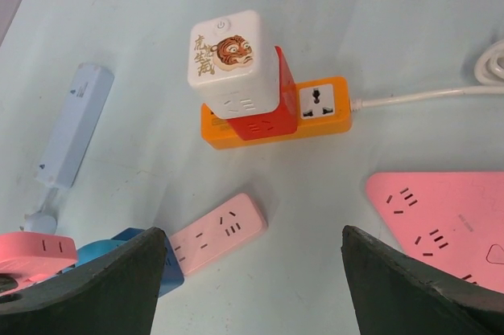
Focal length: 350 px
For someone facing the camera, would it be right to tell them the pink triangular socket block near (x=460, y=217) is on their right compared to the adaptor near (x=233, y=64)?
Answer:
no
In image pixels, stepping by dx = x of the adaptor minus x of the pink triangular socket block near (x=460, y=217) moves you which way, right or left?
Answer:
left
If the photo is rotated 90 degrees clockwise, which ends up farther left: the pink triangular socket block near (x=460, y=217) or the adaptor?
Answer:
the pink triangular socket block
If the robot must leave behind whichever item appears nearer the top of the photo, which of the adaptor or the pink triangular socket block near (x=460, y=217) does it take?
Answer:
the pink triangular socket block
